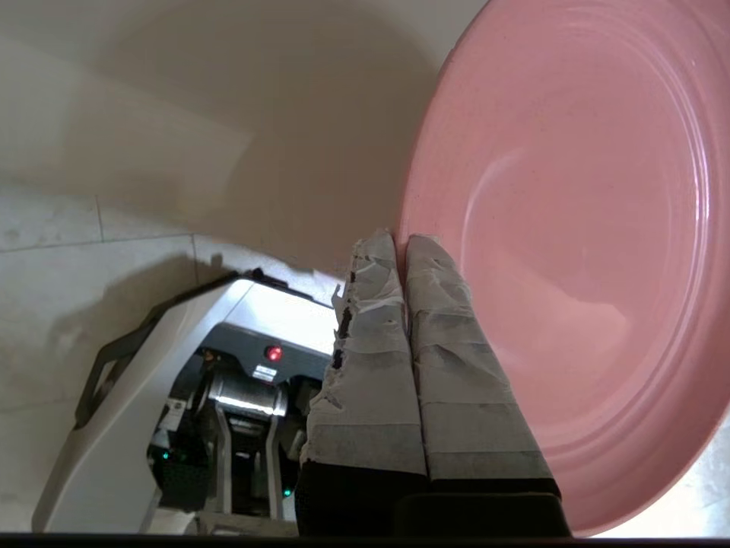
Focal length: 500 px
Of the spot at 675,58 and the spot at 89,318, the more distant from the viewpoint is the spot at 89,318.
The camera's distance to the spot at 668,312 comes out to 0.212 m.
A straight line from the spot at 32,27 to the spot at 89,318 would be 0.960 m long.
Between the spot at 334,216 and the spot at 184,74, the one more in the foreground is the spot at 184,74.
